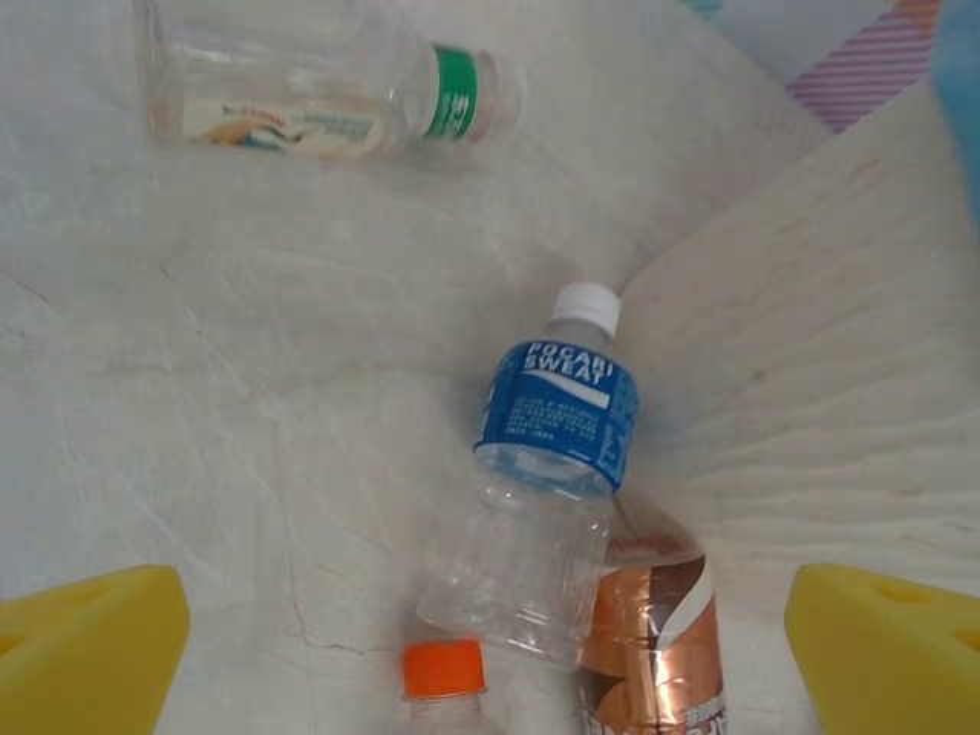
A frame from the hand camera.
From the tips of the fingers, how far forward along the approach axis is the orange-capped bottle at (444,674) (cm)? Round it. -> 8
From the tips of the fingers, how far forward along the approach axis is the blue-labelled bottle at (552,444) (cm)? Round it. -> 12
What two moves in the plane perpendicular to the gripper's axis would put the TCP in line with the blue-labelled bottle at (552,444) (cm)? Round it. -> 3 right, 5 down
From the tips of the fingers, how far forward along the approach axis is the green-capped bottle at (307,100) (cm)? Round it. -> 18
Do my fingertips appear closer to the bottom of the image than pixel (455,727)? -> no
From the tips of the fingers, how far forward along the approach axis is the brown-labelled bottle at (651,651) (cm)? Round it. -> 9
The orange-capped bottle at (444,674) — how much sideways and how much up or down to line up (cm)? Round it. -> 1 left, 12 down
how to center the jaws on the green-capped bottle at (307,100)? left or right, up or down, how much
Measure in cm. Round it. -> 7 left, 6 up
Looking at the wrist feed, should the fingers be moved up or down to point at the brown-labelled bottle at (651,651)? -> down
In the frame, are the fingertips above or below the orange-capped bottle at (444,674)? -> above
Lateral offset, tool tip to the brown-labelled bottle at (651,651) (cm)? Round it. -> 6 right
